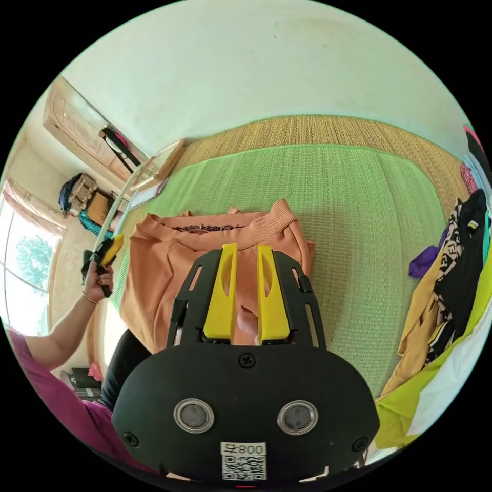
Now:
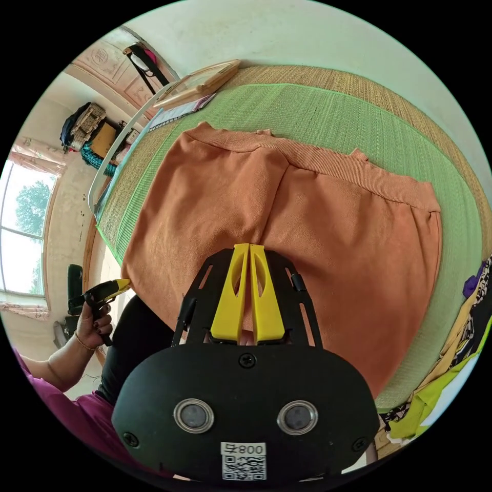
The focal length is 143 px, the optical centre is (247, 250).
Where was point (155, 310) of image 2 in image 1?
[135, 332]
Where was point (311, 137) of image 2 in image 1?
[212, 206]
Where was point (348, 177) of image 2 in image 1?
[219, 232]
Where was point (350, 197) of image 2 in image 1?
[218, 245]
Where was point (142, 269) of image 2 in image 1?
[129, 308]
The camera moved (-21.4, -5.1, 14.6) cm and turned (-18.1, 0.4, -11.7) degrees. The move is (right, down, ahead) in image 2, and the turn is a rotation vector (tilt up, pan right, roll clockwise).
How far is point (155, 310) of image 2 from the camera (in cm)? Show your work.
Same point in image 1: (135, 332)
Lens distortion: too large to triangulate
Estimated depth ≈ 24.4 cm
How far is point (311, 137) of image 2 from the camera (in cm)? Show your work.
Same point in image 1: (212, 206)
Lens distortion: too large to triangulate
Estimated depth ≈ 24.0 cm
